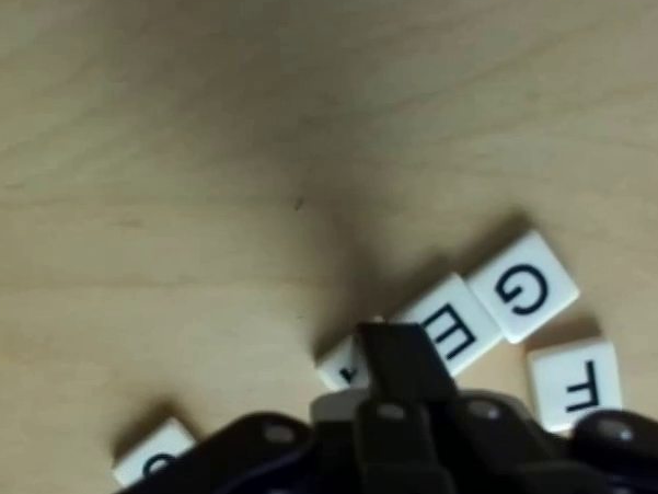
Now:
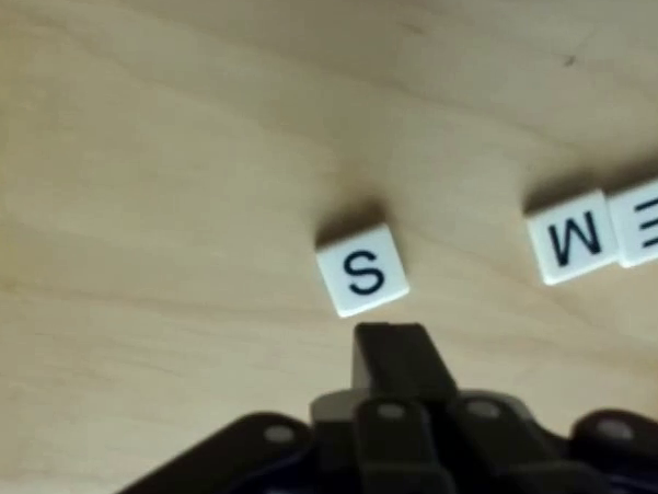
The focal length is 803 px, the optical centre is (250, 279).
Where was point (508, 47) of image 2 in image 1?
[230, 210]
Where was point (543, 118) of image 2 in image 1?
[296, 265]
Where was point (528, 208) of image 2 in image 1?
[317, 356]
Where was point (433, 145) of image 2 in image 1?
[194, 325]
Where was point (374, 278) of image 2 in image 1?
hidden
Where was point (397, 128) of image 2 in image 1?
[152, 321]
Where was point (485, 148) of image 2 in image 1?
[249, 312]
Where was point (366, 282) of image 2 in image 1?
hidden
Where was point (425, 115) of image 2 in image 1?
[174, 300]
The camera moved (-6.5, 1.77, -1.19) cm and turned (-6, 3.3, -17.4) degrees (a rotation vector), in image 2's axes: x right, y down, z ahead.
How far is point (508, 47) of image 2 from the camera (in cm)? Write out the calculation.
Same point in image 1: (230, 210)
Lens distortion: small
With the camera's turn undone = (230, 210) rotated by (6, -3.3, 17.4) degrees = (218, 115)
Disparity in x = 218 - 508 = -290 px
Pixels from centre = 218 - 250 = -32 px
Depth = (focal length * move right - pixels from centre * move ahead) / disparity = (803 * (-6.5) - (-32) * (-1.19)) / (-290) = (-5219.5 - 38.08) / (-290) = -5257.58 / (-290) = 18.1 cm
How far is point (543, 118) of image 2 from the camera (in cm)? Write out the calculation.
Same point in image 1: (296, 265)
Lens distortion: small
With the camera's turn undone = (296, 265) rotated by (6, -3.3, 17.4) degrees = (265, 189)
Disparity in x = 265 - 543 = -278 px
Pixels from centre = 265 - 250 = 15 px
Depth = (focal length * move right - pixels from centre * move ahead) / disparity = (803 * (-6.5) - 15 * (-1.19)) / (-278) = (-5219.5 - (-17.85)) / (-278) = -5201.65 / (-278) = 18.7 cm
